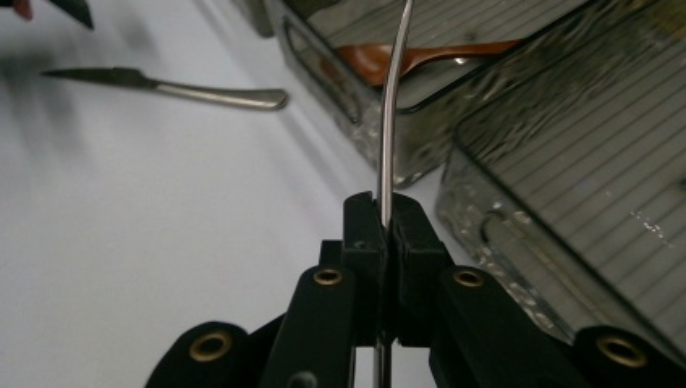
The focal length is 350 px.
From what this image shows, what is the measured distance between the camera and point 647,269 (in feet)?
0.60

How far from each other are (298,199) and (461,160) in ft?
0.36

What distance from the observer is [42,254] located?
23.0cm

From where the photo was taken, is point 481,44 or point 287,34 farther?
point 481,44

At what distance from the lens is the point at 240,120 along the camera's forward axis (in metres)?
0.26

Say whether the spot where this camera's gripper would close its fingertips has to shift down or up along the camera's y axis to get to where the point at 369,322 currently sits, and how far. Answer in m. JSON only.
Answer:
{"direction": "down", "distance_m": 0.022}

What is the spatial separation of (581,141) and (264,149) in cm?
20.6

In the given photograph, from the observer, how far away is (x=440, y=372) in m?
0.07

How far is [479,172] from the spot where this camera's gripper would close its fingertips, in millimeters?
55

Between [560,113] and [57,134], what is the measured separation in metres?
0.37

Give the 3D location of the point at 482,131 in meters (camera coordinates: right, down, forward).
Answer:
(0.067, -0.030, 0.167)

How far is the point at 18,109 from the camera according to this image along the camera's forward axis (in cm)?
29.4

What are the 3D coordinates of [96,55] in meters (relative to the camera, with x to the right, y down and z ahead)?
(-0.222, -0.124, 0.314)

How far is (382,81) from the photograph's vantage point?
24.2 centimetres

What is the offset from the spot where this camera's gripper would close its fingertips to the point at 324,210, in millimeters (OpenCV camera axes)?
(-20, 4, 107)

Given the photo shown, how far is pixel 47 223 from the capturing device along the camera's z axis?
0.24m

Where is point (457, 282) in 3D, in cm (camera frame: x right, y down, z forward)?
(2.2, 1.7, 6.8)

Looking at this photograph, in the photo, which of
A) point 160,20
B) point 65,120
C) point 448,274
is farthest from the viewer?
point 160,20

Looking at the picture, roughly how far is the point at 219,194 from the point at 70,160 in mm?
129

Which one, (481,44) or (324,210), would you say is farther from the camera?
(481,44)

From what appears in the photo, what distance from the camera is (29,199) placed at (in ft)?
0.82

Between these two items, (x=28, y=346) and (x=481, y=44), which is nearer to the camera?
(x=28, y=346)

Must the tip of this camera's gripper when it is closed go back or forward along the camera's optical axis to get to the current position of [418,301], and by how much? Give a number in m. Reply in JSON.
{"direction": "back", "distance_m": 0.037}

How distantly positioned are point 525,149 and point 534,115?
3.1 cm

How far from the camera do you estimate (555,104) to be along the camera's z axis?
201 millimetres

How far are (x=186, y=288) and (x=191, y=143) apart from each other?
0.350ft

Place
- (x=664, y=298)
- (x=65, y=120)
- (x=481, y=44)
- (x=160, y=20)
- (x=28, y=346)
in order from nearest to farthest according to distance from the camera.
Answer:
(x=664, y=298), (x=28, y=346), (x=481, y=44), (x=65, y=120), (x=160, y=20)
